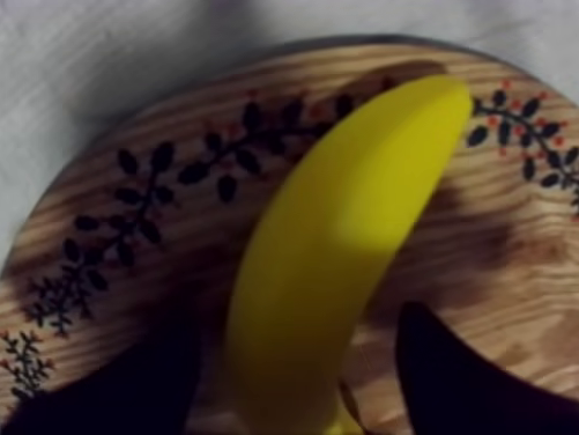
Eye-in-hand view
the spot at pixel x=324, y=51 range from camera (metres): 0.11
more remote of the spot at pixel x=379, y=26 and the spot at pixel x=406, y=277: spot at pixel x=406, y=277
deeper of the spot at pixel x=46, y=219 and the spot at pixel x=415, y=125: spot at pixel x=46, y=219
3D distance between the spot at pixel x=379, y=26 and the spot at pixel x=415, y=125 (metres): 0.04
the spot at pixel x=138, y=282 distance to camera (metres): 0.13
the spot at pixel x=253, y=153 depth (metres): 0.12
